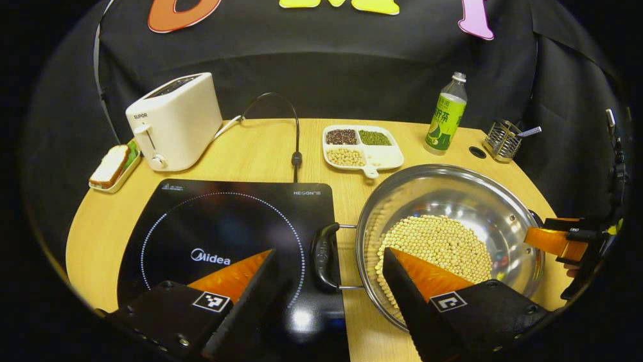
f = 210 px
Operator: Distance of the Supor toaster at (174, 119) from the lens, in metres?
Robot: 0.262 metres.
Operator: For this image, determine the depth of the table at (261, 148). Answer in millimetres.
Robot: 393 millimetres.
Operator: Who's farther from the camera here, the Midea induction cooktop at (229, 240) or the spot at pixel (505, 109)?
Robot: The spot at pixel (505, 109).
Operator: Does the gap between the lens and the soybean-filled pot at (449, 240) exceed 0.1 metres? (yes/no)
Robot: Yes.
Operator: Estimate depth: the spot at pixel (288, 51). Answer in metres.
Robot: 0.445 metres.
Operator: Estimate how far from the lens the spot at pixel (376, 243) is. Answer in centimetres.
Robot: 21.0 centimetres.
